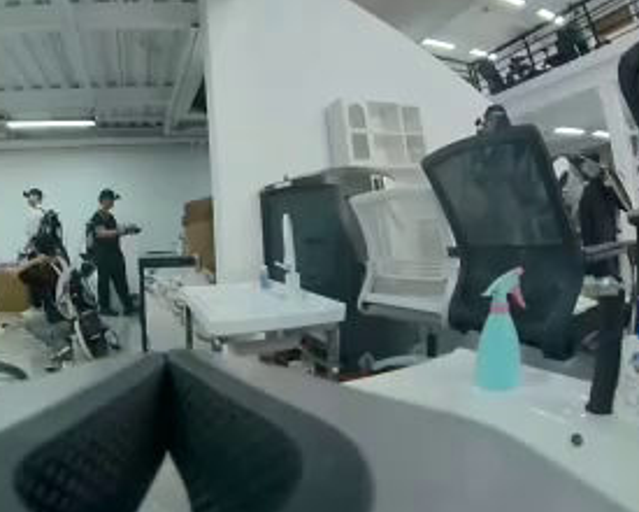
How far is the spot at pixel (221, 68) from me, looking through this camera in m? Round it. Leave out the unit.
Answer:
1.9
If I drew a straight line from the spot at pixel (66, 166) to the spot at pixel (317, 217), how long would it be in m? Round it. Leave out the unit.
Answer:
3.7
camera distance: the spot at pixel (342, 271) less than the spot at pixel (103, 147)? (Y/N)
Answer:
Y
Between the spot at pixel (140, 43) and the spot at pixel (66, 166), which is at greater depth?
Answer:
spot at pixel (66, 166)
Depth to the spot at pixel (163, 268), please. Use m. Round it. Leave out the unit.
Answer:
2.4
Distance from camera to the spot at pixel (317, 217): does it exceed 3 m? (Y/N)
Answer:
N
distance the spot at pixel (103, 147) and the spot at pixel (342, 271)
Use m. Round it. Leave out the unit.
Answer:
3.7
